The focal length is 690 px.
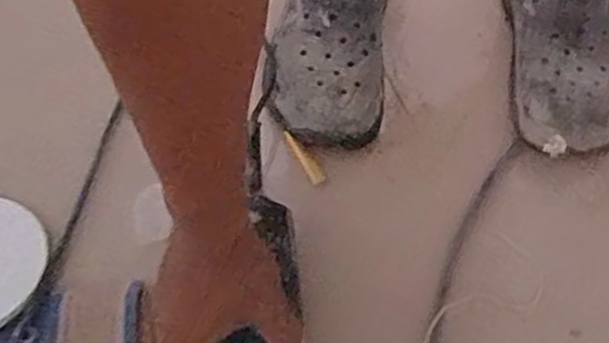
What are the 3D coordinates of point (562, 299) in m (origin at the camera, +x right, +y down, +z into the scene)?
(0.208, 0.103, 0.554)

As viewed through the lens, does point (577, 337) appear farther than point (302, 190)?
No

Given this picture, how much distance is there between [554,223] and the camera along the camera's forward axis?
0.577 metres

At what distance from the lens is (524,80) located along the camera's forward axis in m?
0.599

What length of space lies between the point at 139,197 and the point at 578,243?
0.371 meters

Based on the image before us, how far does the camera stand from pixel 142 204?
23.37 inches

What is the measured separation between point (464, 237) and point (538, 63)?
0.168 meters

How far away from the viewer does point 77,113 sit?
2.202 ft

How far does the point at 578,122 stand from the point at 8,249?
1.565ft

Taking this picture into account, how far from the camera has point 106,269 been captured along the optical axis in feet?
1.874

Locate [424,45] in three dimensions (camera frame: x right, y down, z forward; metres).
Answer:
(0.119, -0.125, 0.667)

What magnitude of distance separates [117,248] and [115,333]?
0.073 metres

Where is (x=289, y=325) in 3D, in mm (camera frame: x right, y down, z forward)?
(-10, 109, 507)

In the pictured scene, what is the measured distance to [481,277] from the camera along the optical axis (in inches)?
22.30

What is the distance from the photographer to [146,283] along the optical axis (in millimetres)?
561

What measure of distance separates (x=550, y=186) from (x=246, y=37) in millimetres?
364

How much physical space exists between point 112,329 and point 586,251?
0.382 m

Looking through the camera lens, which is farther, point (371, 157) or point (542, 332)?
point (371, 157)

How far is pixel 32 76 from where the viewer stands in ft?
2.100

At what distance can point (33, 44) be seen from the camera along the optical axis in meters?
0.639
